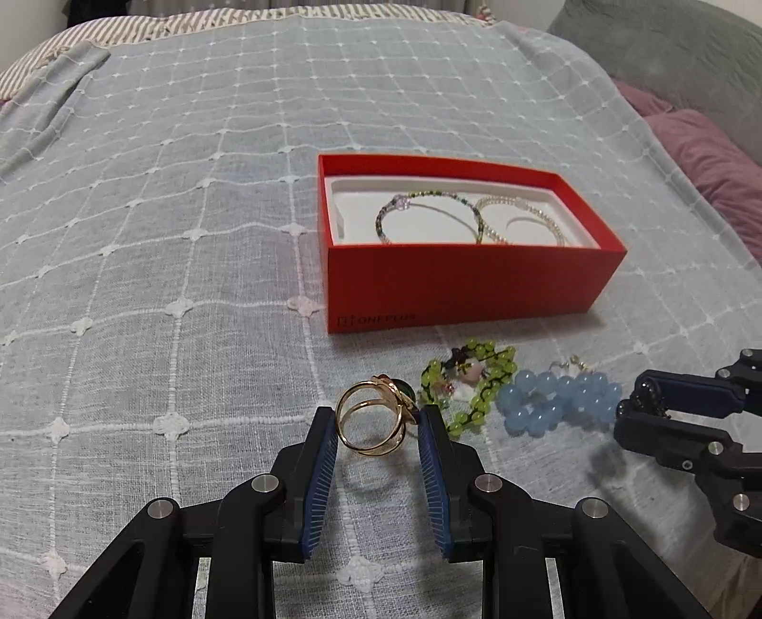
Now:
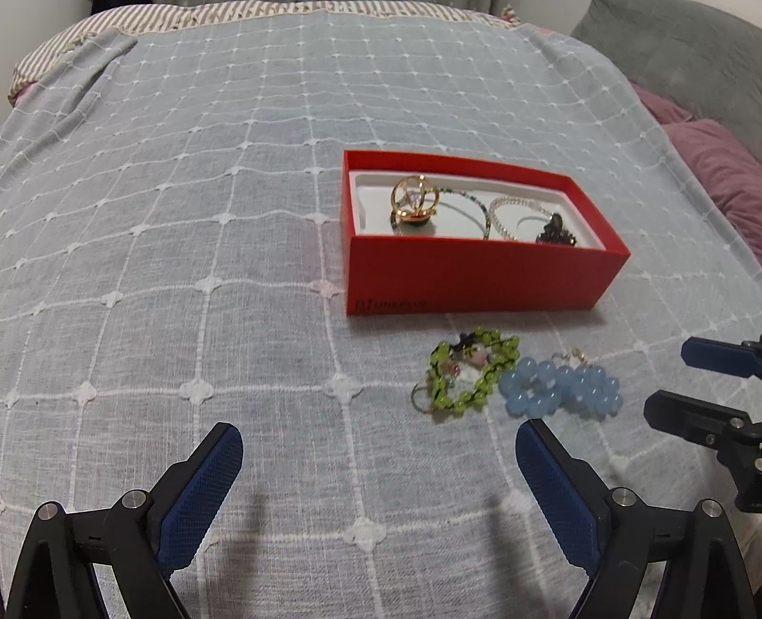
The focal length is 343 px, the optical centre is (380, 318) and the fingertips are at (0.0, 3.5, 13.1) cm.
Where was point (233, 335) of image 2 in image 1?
[206, 362]
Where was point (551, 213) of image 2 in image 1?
[540, 212]
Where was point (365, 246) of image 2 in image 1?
[345, 256]
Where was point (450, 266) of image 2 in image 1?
[437, 274]
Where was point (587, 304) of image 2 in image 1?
[583, 306]
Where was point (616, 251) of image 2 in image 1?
[610, 248]
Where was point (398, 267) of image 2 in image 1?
[381, 278]
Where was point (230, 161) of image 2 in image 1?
[201, 173]
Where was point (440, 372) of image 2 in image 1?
[432, 394]
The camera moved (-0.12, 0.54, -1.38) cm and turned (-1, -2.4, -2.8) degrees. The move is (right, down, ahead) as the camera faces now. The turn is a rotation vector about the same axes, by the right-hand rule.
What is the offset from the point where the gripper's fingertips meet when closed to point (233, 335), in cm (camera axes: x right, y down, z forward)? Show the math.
Match in image 1: (206, 362)
Lens distortion: too large to triangulate
Depth ≈ 16.0 cm
Right of the camera ≈ -7.4 cm
Down from the camera ≈ 0.8 cm
Offset = (right, down, depth) - fingertips = (-7.4, 0.8, 16.0) - (0.0, 3.5, 13.1) = (-7.4, -2.7, 2.9) cm
Between the fingers? no
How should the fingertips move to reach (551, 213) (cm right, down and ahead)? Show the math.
Match in image 1: (540, 212)
Lens distortion: too large to triangulate
Depth ≈ 20.7 cm
Right of the camera ≈ 11.8 cm
Down from the camera ≈ -7.2 cm
Offset = (right, down, depth) - fingertips = (11.8, -7.2, 20.7) - (0.0, 3.5, 13.1) = (11.8, -10.7, 7.6) cm
Between the fingers? no
